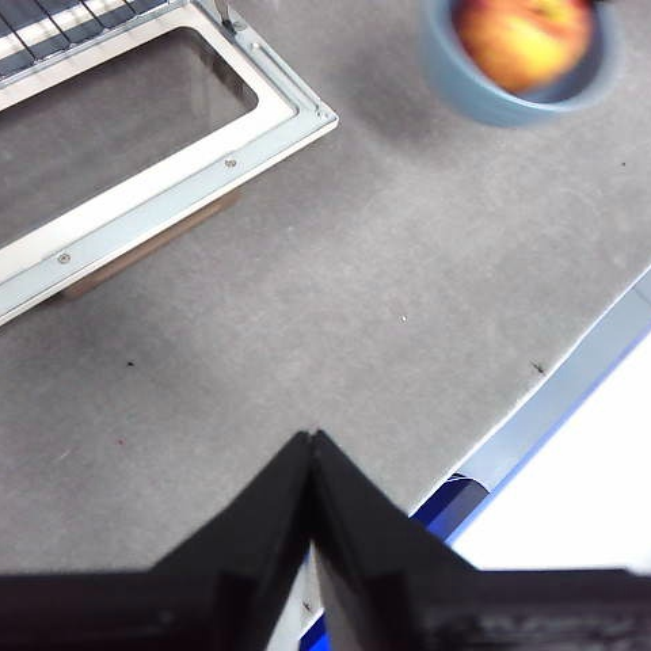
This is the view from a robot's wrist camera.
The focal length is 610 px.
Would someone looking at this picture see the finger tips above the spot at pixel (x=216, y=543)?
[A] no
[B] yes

[B] yes

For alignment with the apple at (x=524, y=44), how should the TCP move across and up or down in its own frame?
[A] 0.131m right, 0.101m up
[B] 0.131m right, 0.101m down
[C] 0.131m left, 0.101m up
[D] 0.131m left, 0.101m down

[A] 0.131m right, 0.101m up

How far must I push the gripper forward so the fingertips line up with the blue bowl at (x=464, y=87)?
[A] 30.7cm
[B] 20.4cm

[A] 30.7cm

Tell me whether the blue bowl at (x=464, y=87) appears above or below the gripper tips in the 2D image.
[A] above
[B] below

[A] above

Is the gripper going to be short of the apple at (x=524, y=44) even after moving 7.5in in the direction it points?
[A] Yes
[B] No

[A] Yes

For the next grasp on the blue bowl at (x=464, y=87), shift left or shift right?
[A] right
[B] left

[A] right

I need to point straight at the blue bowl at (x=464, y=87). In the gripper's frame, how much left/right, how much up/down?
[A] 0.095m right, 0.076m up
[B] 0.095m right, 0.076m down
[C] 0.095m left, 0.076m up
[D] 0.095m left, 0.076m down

[A] 0.095m right, 0.076m up

